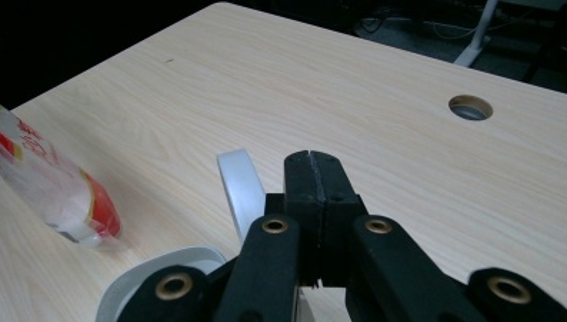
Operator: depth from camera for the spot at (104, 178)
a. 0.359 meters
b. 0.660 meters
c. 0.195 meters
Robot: a
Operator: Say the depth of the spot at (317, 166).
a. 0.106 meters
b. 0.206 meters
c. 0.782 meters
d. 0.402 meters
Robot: a
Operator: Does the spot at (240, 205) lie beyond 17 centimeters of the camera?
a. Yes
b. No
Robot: b
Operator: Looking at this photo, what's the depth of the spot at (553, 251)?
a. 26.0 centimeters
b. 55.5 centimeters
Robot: a
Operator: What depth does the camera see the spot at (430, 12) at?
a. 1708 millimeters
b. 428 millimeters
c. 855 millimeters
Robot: a
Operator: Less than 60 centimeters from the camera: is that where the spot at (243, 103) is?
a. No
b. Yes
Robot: b
